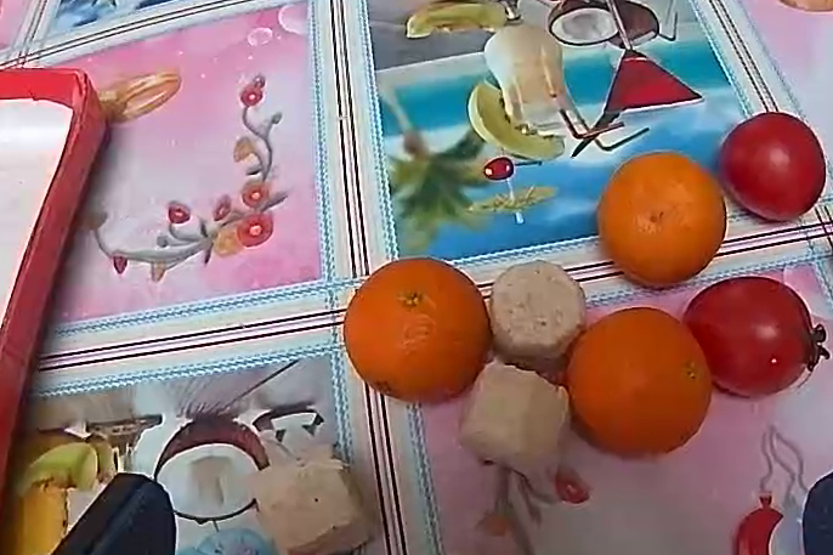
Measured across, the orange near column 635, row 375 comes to 3.3 centimetres.
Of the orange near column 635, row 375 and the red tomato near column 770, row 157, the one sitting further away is the red tomato.
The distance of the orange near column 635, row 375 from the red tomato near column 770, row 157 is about 8.3 centimetres.
